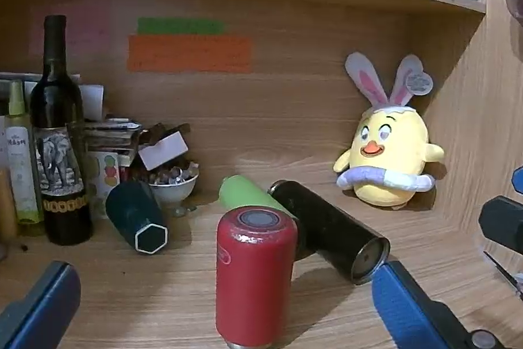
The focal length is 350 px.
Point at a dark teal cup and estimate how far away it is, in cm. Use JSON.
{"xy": [135, 218], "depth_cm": 41.9}
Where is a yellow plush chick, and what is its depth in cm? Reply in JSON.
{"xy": [388, 155], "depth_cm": 52.9}
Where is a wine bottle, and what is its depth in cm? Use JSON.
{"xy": [61, 138], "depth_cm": 38.8}
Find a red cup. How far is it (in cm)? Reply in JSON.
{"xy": [254, 279], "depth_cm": 24.5}
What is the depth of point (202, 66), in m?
0.580
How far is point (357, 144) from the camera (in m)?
0.594
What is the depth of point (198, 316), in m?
0.328
